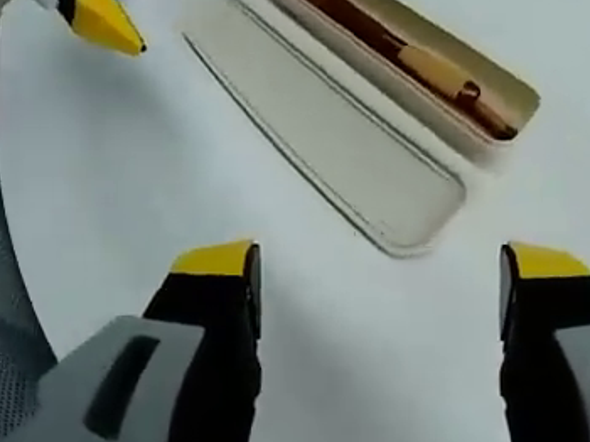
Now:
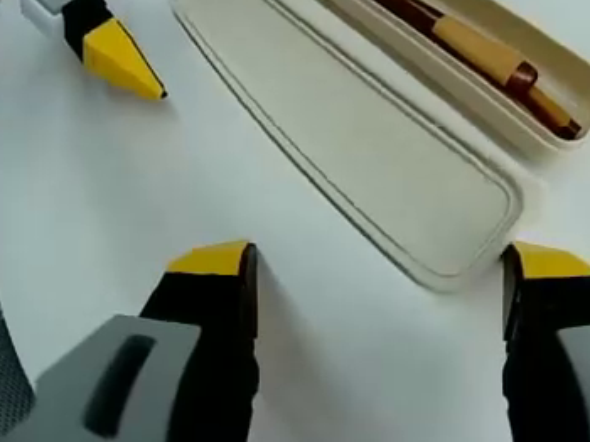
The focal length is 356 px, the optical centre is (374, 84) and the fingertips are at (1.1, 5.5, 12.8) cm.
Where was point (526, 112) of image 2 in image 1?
[470, 120]
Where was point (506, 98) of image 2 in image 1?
[453, 110]
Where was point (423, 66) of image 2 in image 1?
[389, 85]
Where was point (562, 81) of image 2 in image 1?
[500, 95]
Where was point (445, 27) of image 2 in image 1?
[408, 54]
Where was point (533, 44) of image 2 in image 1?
[479, 67]
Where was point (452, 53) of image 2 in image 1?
[412, 74]
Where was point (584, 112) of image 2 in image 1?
[517, 119]
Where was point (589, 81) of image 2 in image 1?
[522, 95]
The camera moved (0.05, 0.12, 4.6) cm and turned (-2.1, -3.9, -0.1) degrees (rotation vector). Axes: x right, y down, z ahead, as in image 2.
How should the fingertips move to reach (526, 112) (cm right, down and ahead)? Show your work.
In image 1: (470, 120)
Lens distortion: too large to triangulate
Depth: about 14.5 cm
Right of the camera: about 6.7 cm
Down from the camera: about 1.2 cm
From the fingertips = (right, down, depth) - fingertips = (6.7, 1.2, 14.5) - (1.1, 5.5, 12.8) = (5.6, -4.3, 1.7) cm
Between the fingers? no
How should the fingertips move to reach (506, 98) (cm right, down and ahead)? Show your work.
In image 1: (453, 110)
Lens distortion: too large to triangulate
Depth: about 13.7 cm
Right of the camera: about 5.4 cm
Down from the camera: about 0.6 cm
From the fingertips = (right, down, depth) - fingertips = (5.4, 0.6, 13.7) - (1.1, 5.5, 12.8) = (4.3, -4.9, 0.9) cm
Between the fingers? no
